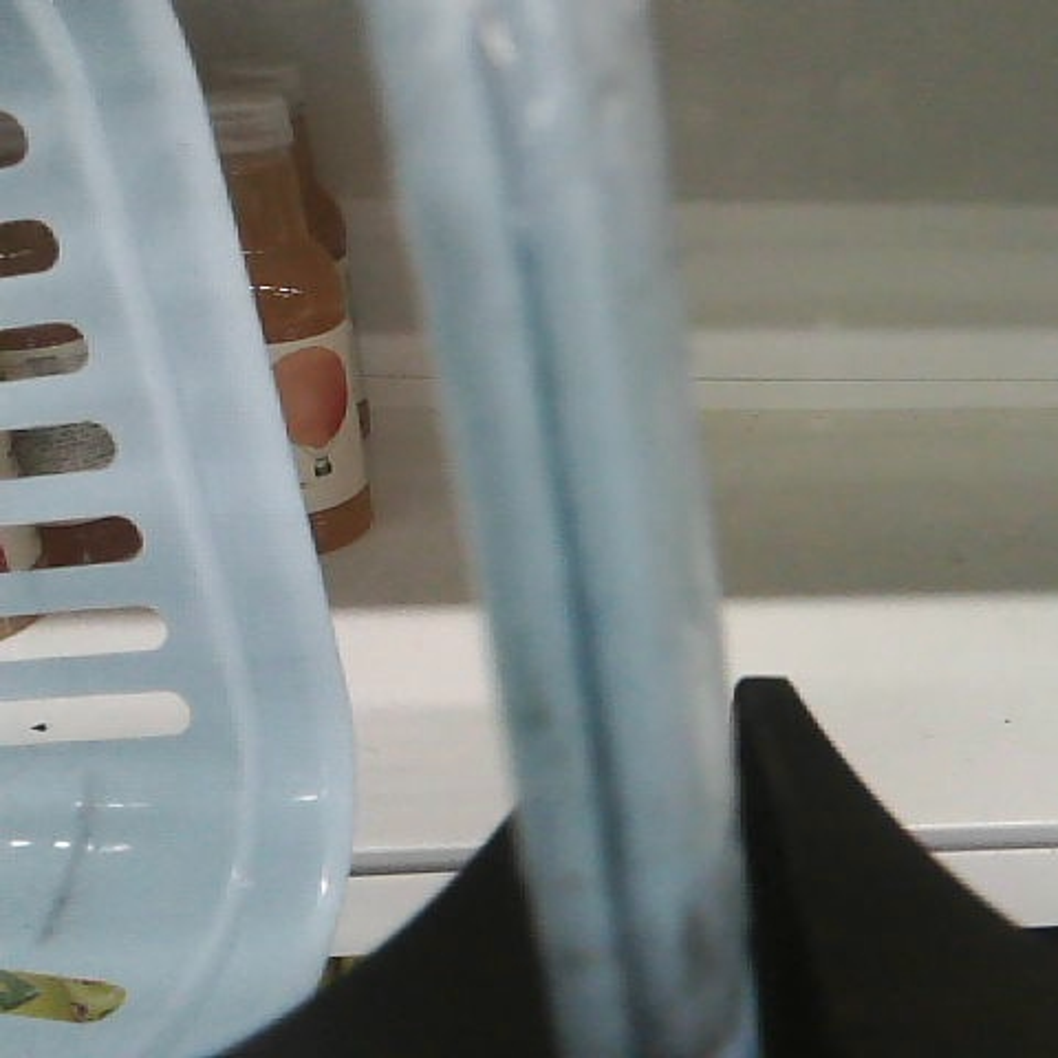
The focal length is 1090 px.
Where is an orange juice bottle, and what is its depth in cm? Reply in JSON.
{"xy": [296, 285], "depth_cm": 46.3}
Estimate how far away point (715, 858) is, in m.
0.081
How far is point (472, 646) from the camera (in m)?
0.454
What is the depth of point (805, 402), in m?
0.655
